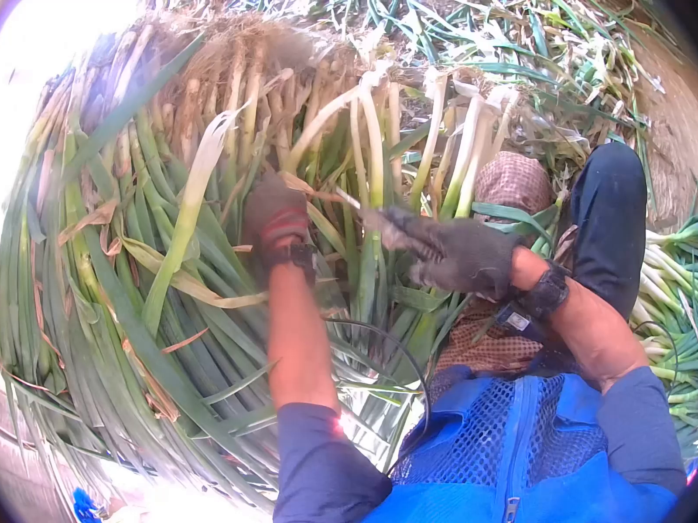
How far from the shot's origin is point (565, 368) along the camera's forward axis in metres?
0.246

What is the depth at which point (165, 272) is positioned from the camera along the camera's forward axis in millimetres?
250

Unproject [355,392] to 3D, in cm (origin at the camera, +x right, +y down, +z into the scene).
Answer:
(1.6, 29.0, 53.8)

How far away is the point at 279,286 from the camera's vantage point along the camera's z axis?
1.076 feet

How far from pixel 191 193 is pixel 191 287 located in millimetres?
113

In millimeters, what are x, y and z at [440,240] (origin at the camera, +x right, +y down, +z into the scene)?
(100, -23, 280)

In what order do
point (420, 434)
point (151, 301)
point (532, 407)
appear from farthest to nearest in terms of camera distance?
point (420, 434)
point (151, 301)
point (532, 407)

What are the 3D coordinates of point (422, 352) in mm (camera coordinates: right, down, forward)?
(127, 156, 431)

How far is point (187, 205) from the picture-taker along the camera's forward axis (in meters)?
0.246

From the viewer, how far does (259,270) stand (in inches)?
17.36

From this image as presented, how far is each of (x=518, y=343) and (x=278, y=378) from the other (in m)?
0.309

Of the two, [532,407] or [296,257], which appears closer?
[532,407]

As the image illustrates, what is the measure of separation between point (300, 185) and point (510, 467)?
46.8 cm

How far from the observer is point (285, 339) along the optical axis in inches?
11.58

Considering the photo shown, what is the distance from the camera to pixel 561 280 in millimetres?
205

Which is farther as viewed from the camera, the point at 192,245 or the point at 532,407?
the point at 192,245

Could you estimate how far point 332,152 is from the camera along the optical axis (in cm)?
50.8

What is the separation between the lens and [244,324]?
36.1 cm

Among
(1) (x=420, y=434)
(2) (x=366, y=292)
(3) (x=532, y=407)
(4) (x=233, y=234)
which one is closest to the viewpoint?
(3) (x=532, y=407)

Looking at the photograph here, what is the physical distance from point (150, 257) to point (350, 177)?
39.9cm

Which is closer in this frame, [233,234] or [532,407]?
[532,407]

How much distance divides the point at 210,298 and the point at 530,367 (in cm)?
42.8

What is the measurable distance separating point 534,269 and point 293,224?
299 millimetres
